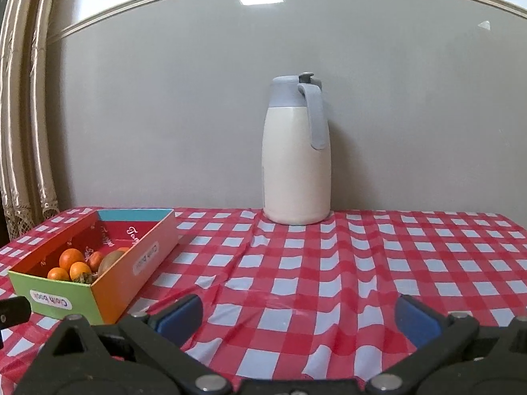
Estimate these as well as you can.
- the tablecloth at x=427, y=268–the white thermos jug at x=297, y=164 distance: 269 mm
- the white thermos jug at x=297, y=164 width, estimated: 122 mm
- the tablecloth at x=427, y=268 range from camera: 386 mm
